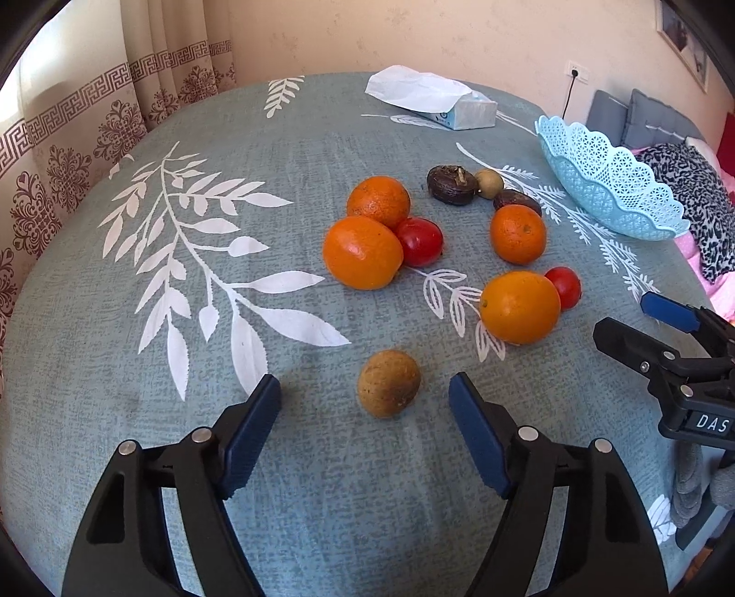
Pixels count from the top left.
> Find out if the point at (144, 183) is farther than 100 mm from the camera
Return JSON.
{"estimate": true}
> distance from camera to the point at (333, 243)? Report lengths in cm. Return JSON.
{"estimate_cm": 13.7}
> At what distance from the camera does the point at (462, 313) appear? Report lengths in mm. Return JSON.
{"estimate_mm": 146}
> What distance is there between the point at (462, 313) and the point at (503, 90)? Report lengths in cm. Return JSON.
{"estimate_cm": 131.6}
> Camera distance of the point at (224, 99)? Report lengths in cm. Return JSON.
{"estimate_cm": 35.6}
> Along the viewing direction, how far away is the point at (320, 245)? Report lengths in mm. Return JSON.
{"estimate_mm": 172}
